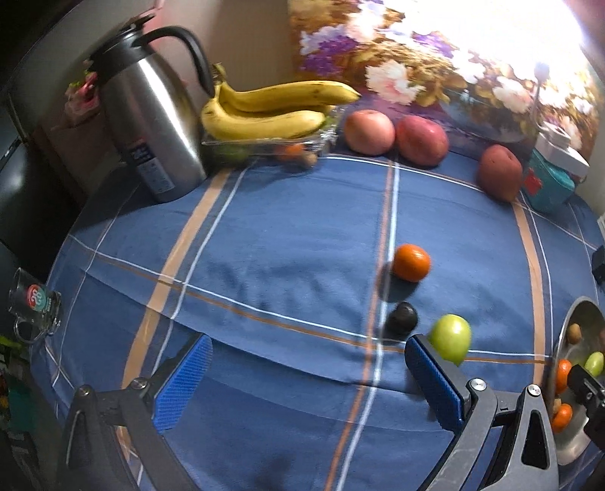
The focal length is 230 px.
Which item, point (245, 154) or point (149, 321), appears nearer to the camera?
point (149, 321)

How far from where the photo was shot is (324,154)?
11.56 inches

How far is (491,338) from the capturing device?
166mm

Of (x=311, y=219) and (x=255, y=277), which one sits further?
(x=311, y=219)

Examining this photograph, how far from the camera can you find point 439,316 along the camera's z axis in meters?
0.187

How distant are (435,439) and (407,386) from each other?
6.2 centimetres

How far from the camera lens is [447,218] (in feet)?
0.766

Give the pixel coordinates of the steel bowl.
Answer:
[579, 314]

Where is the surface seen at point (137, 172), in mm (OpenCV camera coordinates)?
(-234, -130, 241)

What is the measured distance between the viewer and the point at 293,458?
143mm

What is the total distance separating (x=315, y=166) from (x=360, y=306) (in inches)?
7.62

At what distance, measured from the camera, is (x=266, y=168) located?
296mm

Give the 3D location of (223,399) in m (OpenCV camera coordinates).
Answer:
(-0.073, 0.118, 0.171)

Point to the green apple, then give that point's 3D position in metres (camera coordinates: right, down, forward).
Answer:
(451,342), at (0.111, 0.059, 0.145)

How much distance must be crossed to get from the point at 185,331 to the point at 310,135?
254mm

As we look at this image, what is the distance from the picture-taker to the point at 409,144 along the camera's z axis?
0.259 metres

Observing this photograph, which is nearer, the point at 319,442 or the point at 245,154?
the point at 319,442

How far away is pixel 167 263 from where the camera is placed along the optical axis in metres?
0.243

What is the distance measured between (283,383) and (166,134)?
30.8 centimetres
